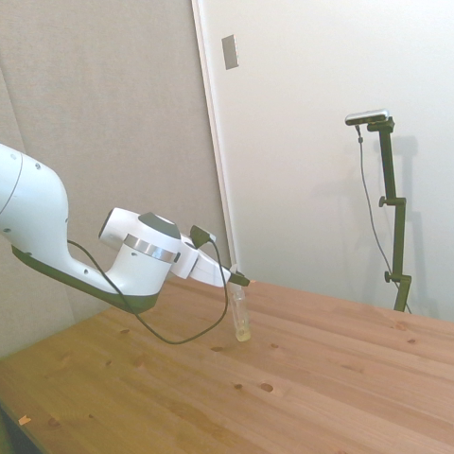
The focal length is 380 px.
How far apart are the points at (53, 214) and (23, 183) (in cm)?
5.6
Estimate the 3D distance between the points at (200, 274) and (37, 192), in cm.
34.3
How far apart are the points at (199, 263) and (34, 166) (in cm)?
34.7
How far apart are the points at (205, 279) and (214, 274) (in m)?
0.019
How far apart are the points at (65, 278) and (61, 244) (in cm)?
5.9
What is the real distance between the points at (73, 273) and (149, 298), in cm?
14.3
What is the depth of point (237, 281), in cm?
87.6
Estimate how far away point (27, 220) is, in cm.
49.0
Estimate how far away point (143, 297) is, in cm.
65.5
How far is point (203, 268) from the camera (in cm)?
74.7
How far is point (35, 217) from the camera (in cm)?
49.4
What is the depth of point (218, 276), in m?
0.758
